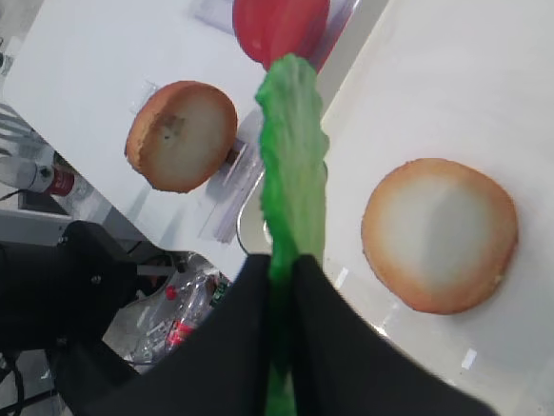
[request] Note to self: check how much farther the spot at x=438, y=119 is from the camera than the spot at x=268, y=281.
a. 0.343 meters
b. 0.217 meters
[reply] b.
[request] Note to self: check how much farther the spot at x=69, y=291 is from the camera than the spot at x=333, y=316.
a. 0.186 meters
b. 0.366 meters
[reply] b.
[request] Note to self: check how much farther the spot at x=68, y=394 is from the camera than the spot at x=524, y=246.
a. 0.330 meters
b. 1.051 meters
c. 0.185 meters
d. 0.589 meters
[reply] c.
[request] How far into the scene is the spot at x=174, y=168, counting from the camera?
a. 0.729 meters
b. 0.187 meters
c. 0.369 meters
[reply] c.
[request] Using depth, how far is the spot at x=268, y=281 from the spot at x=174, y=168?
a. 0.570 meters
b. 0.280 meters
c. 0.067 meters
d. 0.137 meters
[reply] b.
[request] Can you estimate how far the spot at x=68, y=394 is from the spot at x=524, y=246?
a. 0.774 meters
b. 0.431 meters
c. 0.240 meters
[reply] b.
